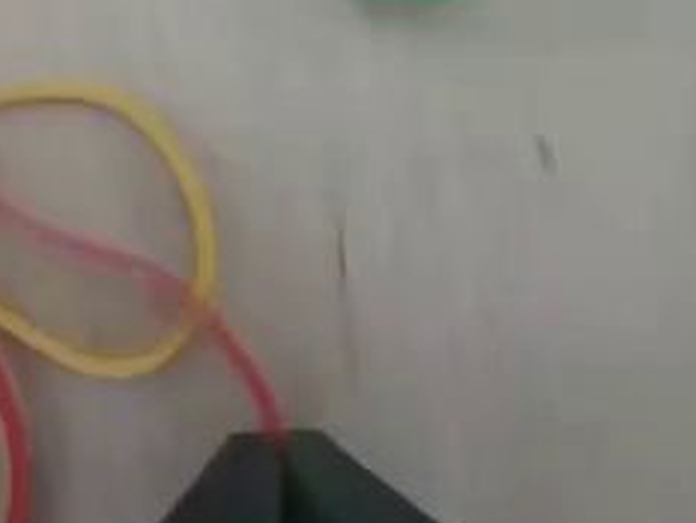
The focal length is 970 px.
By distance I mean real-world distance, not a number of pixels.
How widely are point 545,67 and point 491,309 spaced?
0.080ft

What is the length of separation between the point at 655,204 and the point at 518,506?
0.109 ft

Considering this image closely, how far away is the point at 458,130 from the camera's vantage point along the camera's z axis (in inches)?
3.99

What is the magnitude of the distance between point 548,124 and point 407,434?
34mm

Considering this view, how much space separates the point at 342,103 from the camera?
0.326 feet

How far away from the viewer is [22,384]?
96 mm

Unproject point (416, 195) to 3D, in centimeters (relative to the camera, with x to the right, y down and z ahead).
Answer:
(0.6, -0.6, 10.1)

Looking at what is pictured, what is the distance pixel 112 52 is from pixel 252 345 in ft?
0.107

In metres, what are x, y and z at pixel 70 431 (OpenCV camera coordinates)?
(-0.029, 0.018, 0.096)

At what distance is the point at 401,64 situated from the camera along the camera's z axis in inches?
3.95

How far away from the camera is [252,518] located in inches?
3.21

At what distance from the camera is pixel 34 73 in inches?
3.74

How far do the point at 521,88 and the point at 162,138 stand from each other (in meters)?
0.036

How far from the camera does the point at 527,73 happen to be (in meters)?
0.102

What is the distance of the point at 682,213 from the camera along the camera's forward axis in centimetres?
10.5

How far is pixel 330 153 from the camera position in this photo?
0.099 metres

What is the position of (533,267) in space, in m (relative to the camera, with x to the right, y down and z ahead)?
(0.018, 0.001, 0.103)

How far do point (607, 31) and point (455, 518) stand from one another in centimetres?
5.1
